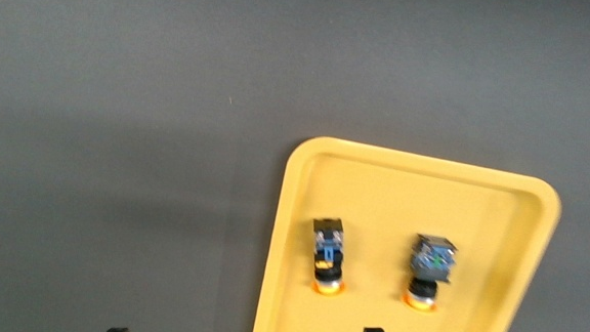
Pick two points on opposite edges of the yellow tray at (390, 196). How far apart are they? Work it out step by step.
Real size ≈ 26.4 cm
Opposite edges: (266, 265), (513, 314)
Size in the image = √((513 - 266)² + (314 - 265)²) = 252 px
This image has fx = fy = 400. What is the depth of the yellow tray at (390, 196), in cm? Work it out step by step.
Depth = focal length · real size / size in the image = 400 · 26.4 / 252 = 41.9 cm
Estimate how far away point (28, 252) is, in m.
0.470
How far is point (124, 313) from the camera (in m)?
0.486
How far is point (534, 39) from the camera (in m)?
0.353
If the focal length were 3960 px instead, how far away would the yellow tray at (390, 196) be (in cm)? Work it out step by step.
Depth = focal length · real size / size in the image = 3960 · 26.4 / 252 = 414.9 cm
